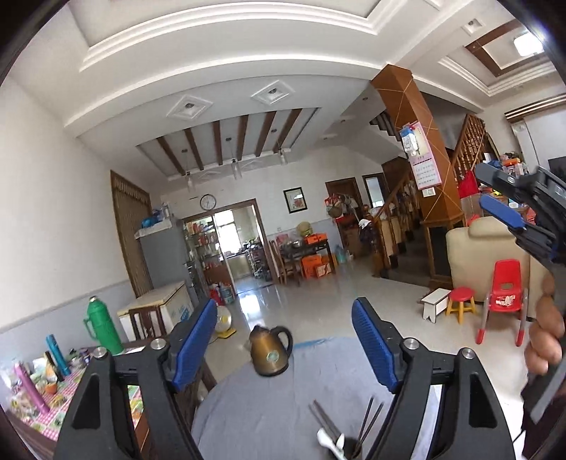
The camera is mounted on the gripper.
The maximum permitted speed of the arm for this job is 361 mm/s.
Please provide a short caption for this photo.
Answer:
A robotic gripper faces a table in a bright home interior with a wooden staircase in the background.
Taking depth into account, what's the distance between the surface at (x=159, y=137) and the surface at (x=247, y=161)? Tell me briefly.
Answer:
Best guess: 2.23 metres.
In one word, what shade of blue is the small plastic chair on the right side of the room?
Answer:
Red
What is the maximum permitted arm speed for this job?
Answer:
The maximum permitted arm speed for this job is 361 mm/s.
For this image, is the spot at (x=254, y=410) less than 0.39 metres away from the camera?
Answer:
nope
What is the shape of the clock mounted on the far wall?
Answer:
Round
